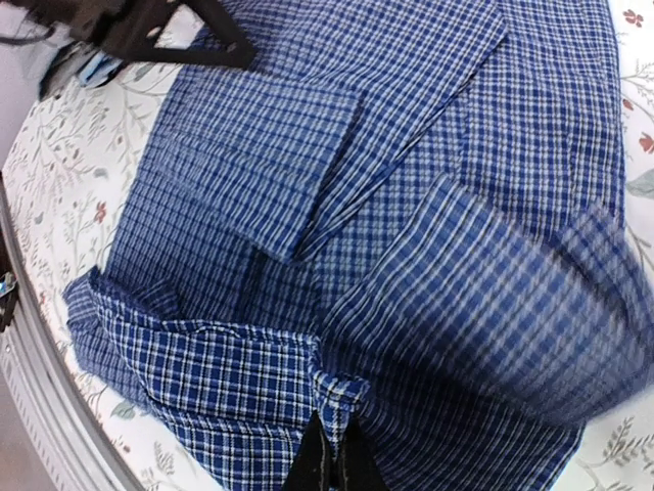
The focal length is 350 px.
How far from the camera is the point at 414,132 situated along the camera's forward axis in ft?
0.524

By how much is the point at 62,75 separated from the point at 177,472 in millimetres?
341

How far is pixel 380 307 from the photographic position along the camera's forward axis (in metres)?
0.142

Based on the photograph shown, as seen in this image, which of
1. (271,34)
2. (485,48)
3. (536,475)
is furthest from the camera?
(271,34)

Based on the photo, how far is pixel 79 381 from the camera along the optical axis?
8.97 inches

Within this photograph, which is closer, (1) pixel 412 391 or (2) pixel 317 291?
(1) pixel 412 391

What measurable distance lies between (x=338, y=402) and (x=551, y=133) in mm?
153

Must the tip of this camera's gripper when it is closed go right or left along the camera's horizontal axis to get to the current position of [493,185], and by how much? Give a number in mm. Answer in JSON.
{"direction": "right", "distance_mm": 75}

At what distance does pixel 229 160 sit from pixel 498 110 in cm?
14.4

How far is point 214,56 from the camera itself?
17.0 centimetres

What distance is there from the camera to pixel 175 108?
0.721 feet

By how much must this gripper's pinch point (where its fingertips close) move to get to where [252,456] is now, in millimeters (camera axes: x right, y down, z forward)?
(-31, 30, 22)

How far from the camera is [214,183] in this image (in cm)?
18.3

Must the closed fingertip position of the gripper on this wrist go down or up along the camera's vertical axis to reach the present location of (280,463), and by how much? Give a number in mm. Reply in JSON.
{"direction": "down", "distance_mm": 31}

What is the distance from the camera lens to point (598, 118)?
13.2cm

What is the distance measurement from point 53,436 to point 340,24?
17.10 inches

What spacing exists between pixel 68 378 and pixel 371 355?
0.899 feet

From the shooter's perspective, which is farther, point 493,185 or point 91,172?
point 91,172

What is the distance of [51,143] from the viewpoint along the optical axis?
1.017ft

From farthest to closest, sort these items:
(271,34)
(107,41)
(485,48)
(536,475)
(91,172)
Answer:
(91,172)
(271,34)
(485,48)
(107,41)
(536,475)

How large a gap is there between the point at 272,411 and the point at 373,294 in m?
0.063

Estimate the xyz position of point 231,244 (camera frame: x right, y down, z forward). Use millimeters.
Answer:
(-52, 1, 182)

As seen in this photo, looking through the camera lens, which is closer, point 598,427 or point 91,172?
point 598,427

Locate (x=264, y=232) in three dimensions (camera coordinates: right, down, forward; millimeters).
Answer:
(-31, -5, 167)

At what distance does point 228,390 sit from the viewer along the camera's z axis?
124mm

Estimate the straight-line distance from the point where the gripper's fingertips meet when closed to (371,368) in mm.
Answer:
52

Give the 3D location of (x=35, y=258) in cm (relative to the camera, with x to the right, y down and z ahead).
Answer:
(-31.6, 1.6, 28.2)
